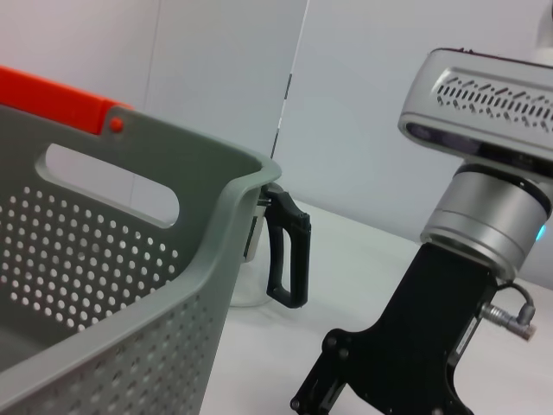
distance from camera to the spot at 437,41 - 78.7 cm
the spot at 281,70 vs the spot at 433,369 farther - The spot at 281,70
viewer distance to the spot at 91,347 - 15.4 cm
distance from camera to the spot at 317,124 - 87.6 cm
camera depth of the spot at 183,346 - 23.2 cm
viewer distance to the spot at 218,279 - 24.2 cm
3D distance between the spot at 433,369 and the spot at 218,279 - 12.6 cm
